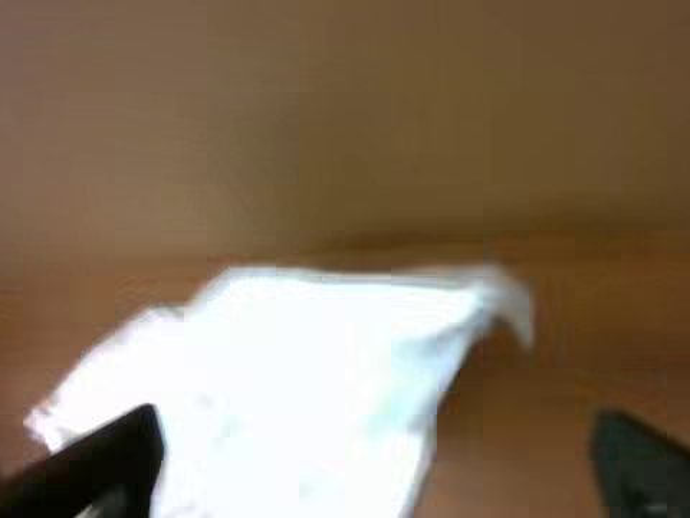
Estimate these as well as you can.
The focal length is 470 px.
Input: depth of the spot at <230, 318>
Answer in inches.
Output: 22.3 inches
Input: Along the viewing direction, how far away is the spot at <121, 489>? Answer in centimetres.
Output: 8.3 centimetres
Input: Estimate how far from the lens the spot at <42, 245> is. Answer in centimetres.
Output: 59.9 centimetres
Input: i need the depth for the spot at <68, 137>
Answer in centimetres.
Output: 38.7 centimetres
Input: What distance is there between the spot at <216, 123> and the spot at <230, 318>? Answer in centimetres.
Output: 28.2 centimetres
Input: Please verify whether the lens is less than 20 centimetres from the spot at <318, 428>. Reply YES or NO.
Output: NO
